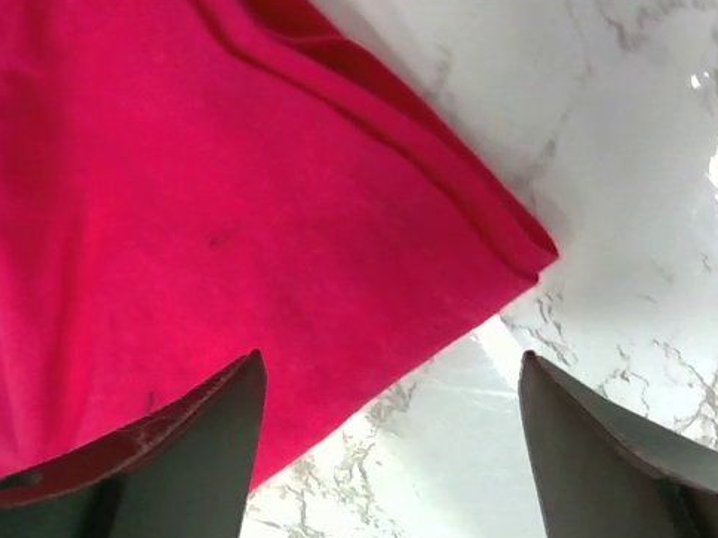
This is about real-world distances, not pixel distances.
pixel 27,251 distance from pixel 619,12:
20.5 centimetres.
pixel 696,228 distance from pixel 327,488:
16.0 centimetres.
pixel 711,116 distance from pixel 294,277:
12.1 centimetres.
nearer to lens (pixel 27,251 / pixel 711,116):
Pixel 711,116.
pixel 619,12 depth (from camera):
12.8 centimetres.
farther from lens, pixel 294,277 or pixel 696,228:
Pixel 294,277.
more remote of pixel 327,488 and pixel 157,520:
Pixel 327,488.
